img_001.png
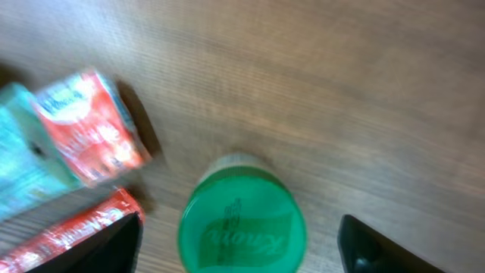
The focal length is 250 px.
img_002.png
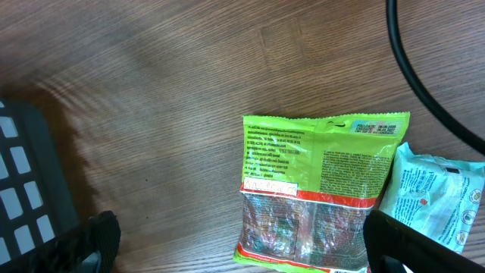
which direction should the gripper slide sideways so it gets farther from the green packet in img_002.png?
left
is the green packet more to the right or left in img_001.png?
left
